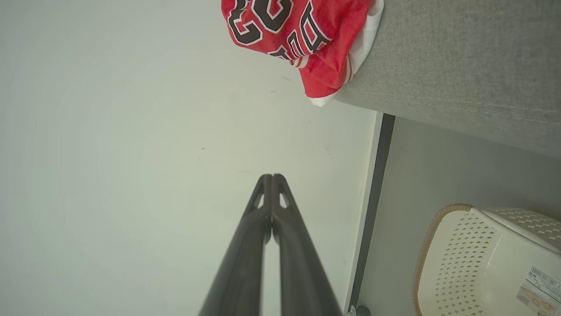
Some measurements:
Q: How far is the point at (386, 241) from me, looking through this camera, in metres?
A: 0.750
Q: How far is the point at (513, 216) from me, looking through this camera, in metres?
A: 0.317
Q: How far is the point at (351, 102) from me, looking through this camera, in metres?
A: 0.332
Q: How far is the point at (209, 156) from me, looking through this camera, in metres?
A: 0.634
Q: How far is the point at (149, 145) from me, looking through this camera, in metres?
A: 0.596
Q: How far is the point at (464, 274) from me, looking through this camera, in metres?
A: 0.434
